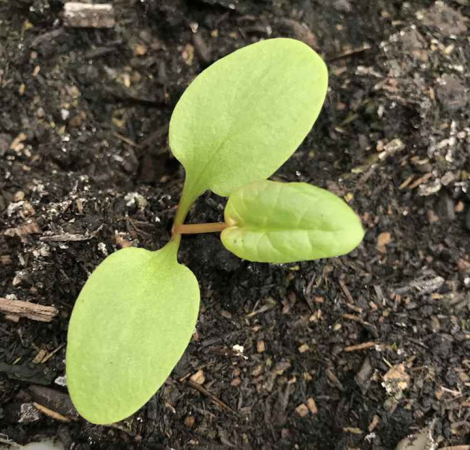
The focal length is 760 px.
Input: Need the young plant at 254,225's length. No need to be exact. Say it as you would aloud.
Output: four centimetres
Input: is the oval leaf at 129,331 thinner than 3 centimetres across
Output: yes
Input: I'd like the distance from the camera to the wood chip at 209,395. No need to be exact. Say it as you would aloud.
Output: nine centimetres
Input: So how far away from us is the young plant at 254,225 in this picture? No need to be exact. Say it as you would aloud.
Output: eight centimetres
